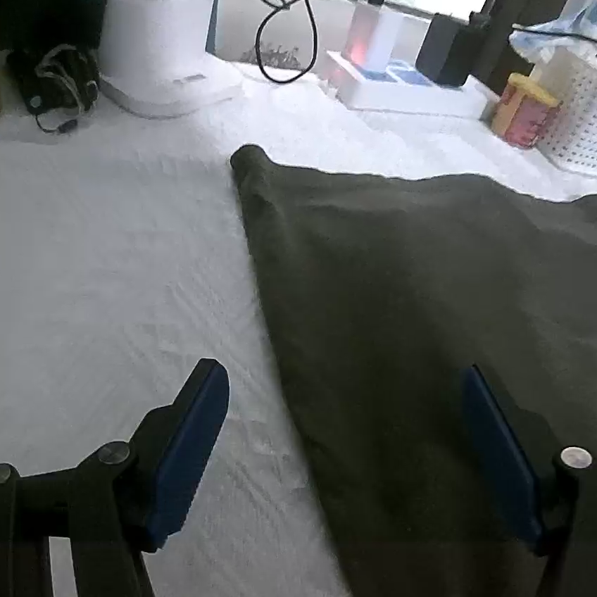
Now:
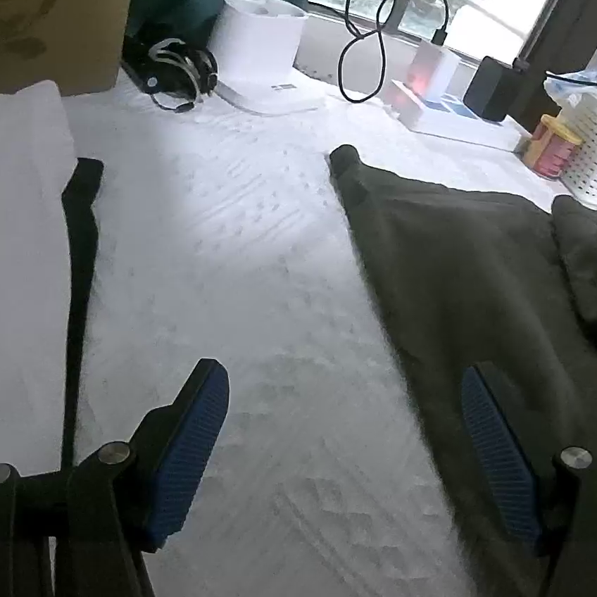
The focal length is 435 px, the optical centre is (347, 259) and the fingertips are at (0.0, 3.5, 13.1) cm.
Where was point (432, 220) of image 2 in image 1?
[361, 229]
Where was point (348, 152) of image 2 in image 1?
[249, 154]
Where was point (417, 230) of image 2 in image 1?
[341, 246]
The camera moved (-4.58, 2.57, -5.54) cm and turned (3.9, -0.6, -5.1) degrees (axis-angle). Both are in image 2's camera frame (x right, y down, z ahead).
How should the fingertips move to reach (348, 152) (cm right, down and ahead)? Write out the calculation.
Match in image 1: (249, 154)
Lens distortion: small
With the camera's turn undone = (249, 154) rotated by (-3.9, 0.6, 5.1) degrees = (263, 177)
Disparity in x = 263 - 348 = -85 px
Pixels from centre = 263 - 347 = -84 px
Depth = (focal length · move right - pixels from centre · move ahead) / disparity = (435 · (-4.58) - (-84) · (-5.54)) / (-85) = (-1992.3 - 465.36) / (-85) = -2457.66 / (-85) = 28.9 cm
Right of the camera = (x - centre x) · depth / focal length = (348 - 347) · 28.9 / 435 = 0.1 cm
Down from the camera = (y - centre y) · depth / focal length = (152 - 259) · 28.9 / 435 = -7.1 cm
From the fingertips = (right, down, depth) - fingertips = (0.1, -7.1, 28.9) - (0.0, 3.5, 13.1) = (0.1, -10.6, 15.8) cm
Between the fingers? no
